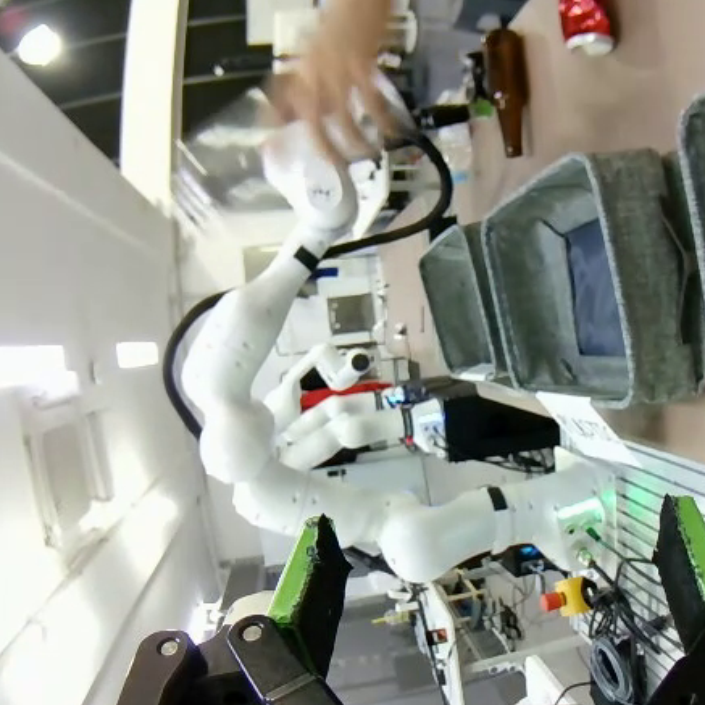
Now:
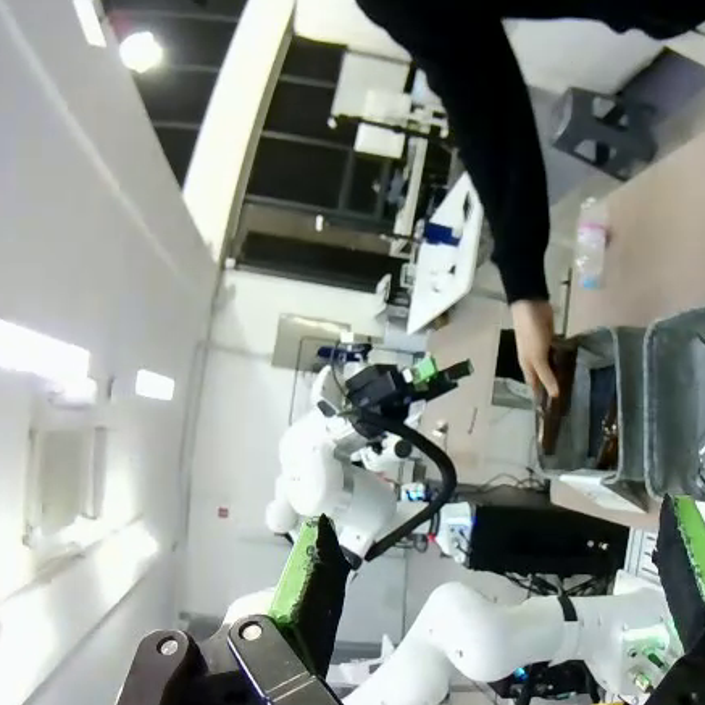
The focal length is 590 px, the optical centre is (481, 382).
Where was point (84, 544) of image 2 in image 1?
[106, 527]
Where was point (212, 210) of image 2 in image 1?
[152, 171]
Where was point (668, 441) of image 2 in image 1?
[528, 331]
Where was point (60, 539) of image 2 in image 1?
[81, 529]
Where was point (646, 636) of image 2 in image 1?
[581, 511]
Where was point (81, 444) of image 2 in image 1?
[77, 434]
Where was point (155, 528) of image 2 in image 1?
[172, 490]
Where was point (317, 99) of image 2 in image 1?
[228, 35]
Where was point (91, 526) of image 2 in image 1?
[107, 508]
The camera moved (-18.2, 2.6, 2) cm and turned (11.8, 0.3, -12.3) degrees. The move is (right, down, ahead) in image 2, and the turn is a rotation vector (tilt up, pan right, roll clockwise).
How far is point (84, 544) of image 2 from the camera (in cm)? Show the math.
In image 1: (106, 527)
Lens distortion: too large to triangulate
Depth by eye ≈ 254.4 cm
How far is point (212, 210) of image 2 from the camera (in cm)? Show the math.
In image 1: (152, 171)
Lens distortion: too large to triangulate
Depth by eye ≈ 509.3 cm
